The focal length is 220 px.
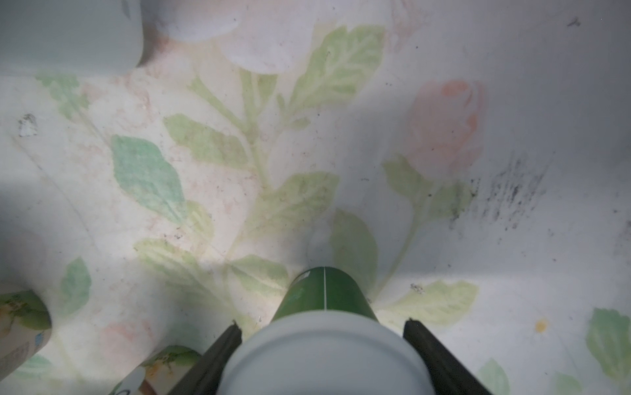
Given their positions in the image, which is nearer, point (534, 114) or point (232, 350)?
point (232, 350)

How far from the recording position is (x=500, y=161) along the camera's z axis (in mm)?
120

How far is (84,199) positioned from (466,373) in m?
0.192

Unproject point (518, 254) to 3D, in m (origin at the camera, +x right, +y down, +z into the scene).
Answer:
(0.117, 0.027, 0.129)

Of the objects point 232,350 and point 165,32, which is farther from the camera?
point 165,32

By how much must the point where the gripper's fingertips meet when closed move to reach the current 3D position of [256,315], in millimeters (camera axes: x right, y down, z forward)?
(-38, 13, 41)

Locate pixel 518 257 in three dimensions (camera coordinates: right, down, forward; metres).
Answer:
(0.117, 0.029, 0.129)

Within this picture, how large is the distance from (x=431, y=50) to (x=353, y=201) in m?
0.080

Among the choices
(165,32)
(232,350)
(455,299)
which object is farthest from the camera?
(455,299)

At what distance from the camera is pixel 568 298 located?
0.438ft

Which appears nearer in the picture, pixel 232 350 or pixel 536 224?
pixel 232 350

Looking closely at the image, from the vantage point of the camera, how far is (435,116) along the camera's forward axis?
0.116 metres

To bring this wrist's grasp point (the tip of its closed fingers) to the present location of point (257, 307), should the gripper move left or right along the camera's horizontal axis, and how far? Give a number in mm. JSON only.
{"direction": "left", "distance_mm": 37}

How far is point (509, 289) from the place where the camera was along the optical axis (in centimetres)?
13.3

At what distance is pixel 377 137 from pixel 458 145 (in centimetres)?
4.4

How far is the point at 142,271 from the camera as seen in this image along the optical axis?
0.132 metres

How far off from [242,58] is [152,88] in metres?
0.049

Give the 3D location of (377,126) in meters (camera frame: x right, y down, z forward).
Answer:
(0.031, -0.038, 0.117)

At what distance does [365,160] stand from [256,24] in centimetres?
8.3

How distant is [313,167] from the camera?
121mm

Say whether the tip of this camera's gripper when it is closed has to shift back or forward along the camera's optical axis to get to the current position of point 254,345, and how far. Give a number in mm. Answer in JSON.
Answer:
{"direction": "back", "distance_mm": 32}

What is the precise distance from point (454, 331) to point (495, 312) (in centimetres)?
2.7

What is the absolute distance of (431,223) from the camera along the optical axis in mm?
126

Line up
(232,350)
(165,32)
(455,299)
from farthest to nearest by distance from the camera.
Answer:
(455,299)
(165,32)
(232,350)

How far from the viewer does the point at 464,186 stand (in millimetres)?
122

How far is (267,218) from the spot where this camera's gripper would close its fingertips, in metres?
0.060

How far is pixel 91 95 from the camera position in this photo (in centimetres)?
11.5
